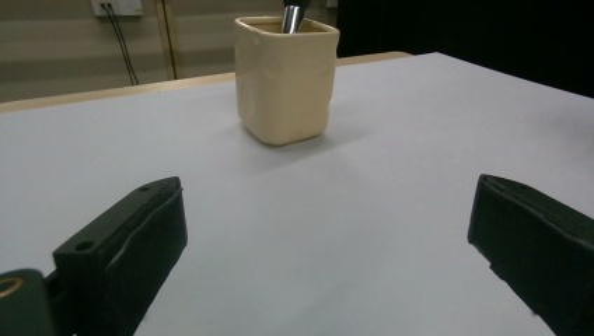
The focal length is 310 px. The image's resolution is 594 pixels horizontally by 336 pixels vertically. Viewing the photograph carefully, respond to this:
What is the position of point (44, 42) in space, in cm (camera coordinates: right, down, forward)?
(-91.4, -45.3, 108.9)

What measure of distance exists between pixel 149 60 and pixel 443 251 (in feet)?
4.787

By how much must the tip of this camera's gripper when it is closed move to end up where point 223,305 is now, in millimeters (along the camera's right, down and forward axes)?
(-51, 70, 56)

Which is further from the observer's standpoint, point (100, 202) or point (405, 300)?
point (100, 202)

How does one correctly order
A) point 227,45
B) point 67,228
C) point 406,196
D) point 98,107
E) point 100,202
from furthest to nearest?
point 227,45 > point 98,107 > point 406,196 > point 100,202 > point 67,228

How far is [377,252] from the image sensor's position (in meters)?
0.208

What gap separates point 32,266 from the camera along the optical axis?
0.594 feet

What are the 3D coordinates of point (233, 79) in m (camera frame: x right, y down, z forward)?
(-0.111, -0.154, 0.523)

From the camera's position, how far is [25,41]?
1.058 metres

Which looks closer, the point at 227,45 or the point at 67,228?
the point at 67,228

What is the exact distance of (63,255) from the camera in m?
0.056

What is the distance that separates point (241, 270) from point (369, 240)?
0.091 meters

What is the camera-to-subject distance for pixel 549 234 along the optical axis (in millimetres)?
67

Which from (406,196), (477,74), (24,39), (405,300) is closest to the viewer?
(405,300)

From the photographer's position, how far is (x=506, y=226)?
3.08 inches

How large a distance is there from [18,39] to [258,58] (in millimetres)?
1268

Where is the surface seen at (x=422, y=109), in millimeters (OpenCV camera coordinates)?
(171, -80, 414)

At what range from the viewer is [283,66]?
0.844ft

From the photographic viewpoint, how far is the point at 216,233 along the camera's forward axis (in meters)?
0.212

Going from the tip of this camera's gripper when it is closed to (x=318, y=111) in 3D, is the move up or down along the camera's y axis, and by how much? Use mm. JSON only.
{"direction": "up", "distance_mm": 65}

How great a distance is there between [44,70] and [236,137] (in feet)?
4.057

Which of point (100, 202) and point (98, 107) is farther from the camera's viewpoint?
point (98, 107)

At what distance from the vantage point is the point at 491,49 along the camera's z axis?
99.9 cm

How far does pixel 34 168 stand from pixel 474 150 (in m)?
0.427

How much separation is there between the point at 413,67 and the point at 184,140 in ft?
1.511

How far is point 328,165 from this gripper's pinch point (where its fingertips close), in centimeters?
17.8

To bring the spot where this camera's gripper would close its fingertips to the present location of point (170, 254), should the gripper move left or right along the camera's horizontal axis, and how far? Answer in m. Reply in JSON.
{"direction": "left", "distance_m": 0.044}
